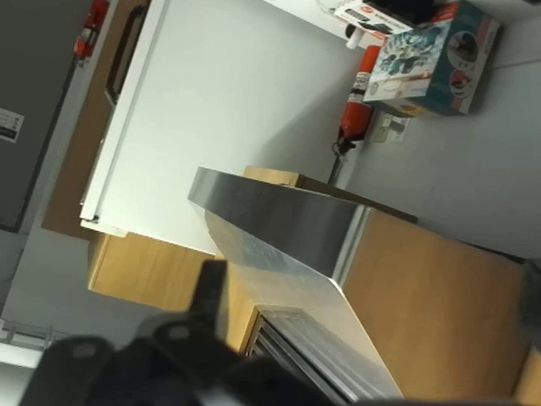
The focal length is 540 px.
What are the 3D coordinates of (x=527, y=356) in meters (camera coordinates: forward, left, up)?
(0.568, -0.269, -0.161)

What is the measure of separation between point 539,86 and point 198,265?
181.2 cm

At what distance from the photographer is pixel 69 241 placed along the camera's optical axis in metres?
3.545

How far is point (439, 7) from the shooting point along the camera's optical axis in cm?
134.8

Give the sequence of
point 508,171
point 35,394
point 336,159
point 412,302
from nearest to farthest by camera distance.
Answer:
point 35,394 < point 412,302 < point 508,171 < point 336,159

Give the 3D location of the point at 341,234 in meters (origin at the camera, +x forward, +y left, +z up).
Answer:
(0.518, -0.068, -0.030)

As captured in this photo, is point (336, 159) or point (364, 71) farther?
point (336, 159)

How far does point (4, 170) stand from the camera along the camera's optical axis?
3.545 metres

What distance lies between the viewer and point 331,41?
1.808m

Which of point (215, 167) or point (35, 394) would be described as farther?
point (215, 167)

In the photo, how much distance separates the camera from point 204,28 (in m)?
1.700

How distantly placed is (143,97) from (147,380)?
165.7 centimetres

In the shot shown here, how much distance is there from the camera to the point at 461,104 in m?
1.296

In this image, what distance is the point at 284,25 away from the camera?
5.790ft

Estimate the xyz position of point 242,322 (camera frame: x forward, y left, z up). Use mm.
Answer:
(1326, 69, -293)

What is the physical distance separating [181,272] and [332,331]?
200.6cm

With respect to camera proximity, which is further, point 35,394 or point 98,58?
point 98,58

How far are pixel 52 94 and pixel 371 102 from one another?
8.987 ft

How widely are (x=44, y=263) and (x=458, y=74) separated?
2.986m

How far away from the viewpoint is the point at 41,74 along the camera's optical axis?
11.692 feet

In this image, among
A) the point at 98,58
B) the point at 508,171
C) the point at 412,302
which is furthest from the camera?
the point at 98,58

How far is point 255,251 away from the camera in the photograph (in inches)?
32.39

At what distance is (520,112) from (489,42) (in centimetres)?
22.9
